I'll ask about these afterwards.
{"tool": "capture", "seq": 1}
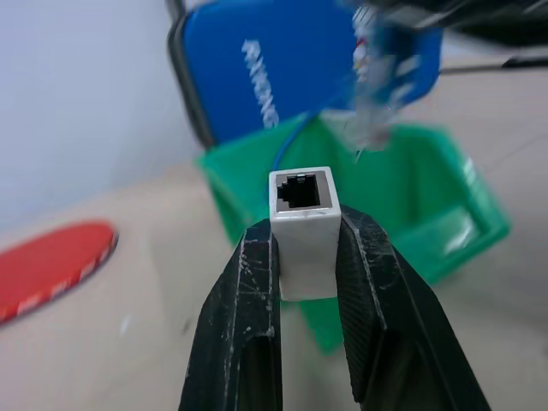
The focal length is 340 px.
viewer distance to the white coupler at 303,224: 8.4 cm
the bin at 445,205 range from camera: 18.2 cm
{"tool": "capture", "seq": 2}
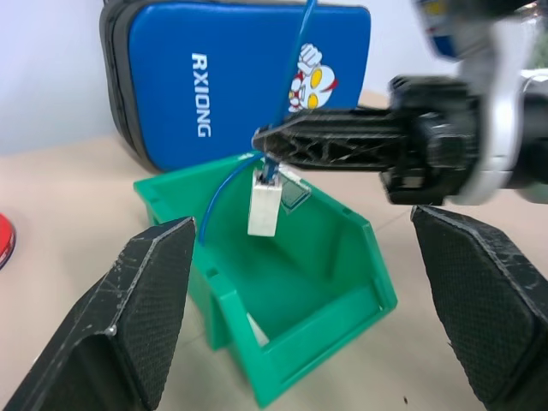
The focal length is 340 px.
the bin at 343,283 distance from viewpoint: 25.0 cm
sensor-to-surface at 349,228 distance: 22.9 cm
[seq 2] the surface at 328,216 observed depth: 24.4 cm
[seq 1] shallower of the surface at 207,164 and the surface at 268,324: the surface at 268,324
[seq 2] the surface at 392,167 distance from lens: 16.5 cm
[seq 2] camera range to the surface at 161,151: 40.1 cm
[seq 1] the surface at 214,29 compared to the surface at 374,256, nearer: the surface at 374,256
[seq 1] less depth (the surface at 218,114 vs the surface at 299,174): the surface at 299,174
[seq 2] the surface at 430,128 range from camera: 14.6 cm
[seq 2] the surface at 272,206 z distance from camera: 22.9 cm
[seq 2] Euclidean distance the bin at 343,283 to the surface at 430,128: 13.9 cm
